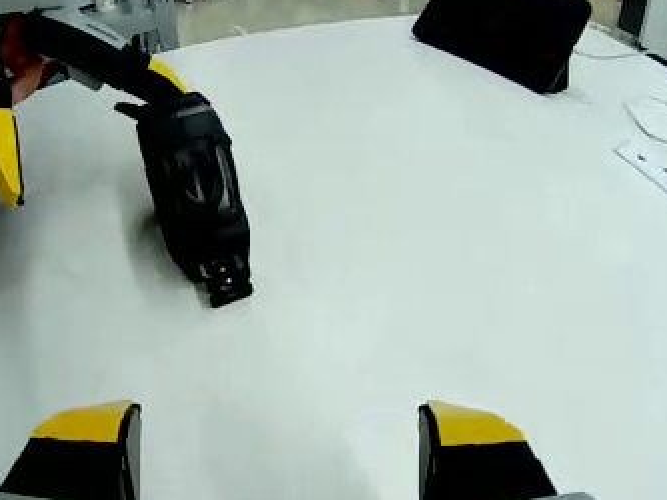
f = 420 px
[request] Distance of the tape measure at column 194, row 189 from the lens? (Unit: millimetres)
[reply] Approx. 196 mm
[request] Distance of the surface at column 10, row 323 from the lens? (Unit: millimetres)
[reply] Approx. 191 mm
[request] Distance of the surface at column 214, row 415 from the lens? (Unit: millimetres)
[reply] Approx. 175 mm
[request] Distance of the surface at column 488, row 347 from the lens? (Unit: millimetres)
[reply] Approx. 208 mm
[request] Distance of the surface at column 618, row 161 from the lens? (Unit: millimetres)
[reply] Approx. 351 mm
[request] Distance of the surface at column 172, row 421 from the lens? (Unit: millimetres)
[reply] Approx. 170 mm
